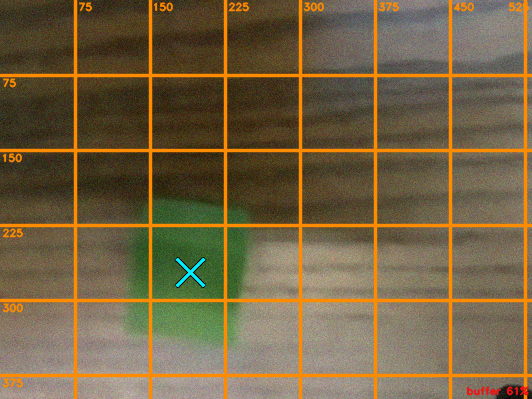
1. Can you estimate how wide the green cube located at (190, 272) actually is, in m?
Approx. 0.026 m.
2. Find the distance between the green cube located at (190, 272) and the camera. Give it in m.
Approx. 0.139 m.
